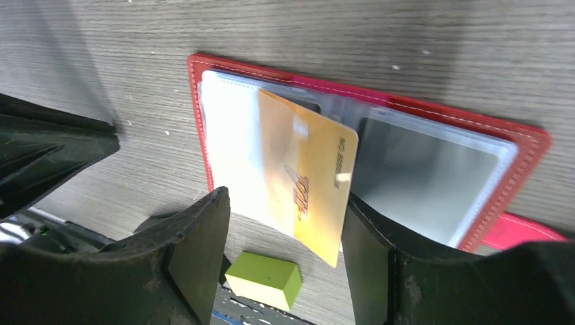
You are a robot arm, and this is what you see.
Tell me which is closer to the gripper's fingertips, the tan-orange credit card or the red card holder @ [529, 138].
tan-orange credit card
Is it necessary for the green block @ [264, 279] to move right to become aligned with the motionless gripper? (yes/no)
yes
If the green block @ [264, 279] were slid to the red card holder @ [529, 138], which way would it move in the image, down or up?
up
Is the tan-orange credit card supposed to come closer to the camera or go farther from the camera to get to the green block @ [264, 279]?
farther
